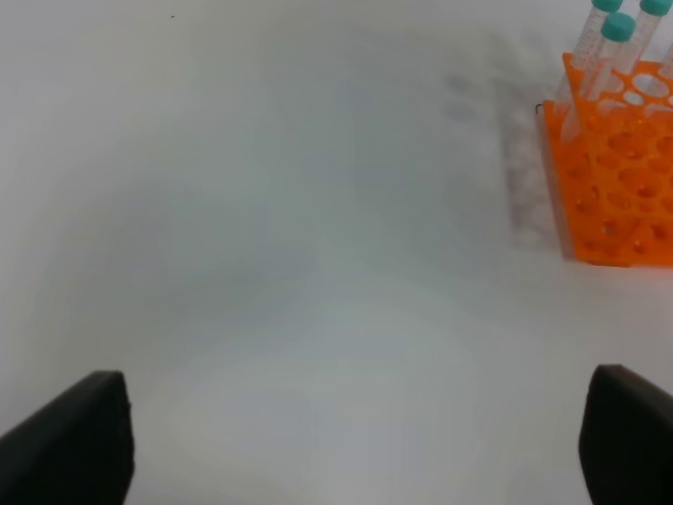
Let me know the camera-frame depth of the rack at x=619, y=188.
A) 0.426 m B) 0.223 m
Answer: A
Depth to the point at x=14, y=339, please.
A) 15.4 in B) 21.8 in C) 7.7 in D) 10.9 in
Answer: A
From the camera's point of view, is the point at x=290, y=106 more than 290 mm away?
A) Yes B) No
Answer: A
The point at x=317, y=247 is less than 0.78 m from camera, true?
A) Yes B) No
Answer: A
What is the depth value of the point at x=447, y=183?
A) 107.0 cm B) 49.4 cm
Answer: B
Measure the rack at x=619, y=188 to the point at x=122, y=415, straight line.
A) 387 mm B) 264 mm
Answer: A
